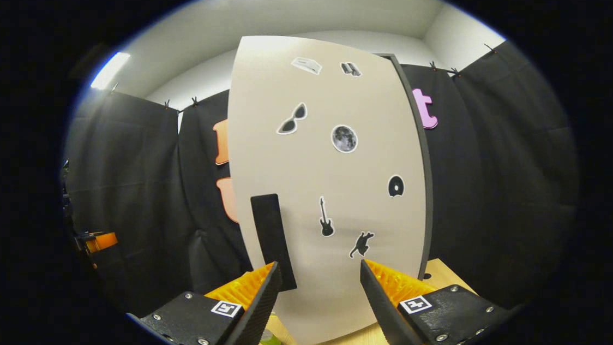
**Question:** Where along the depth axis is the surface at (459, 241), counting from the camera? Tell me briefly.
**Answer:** Looking through the camera, the surface at (459, 241) is about 10.4 inches away.

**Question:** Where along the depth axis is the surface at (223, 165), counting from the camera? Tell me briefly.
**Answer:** Looking through the camera, the surface at (223, 165) is about 32.5 inches away.

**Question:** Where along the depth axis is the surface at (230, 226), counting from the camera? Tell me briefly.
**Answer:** Looking through the camera, the surface at (230, 226) is about 32.3 inches away.

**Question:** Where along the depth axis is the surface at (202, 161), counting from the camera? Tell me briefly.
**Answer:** Looking through the camera, the surface at (202, 161) is about 34.1 inches away.

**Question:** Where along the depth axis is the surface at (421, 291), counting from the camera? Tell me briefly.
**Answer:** Looking through the camera, the surface at (421, 291) is about 2.2 inches away.

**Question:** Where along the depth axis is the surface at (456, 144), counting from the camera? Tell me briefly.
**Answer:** Looking through the camera, the surface at (456, 144) is about 10.8 inches away.

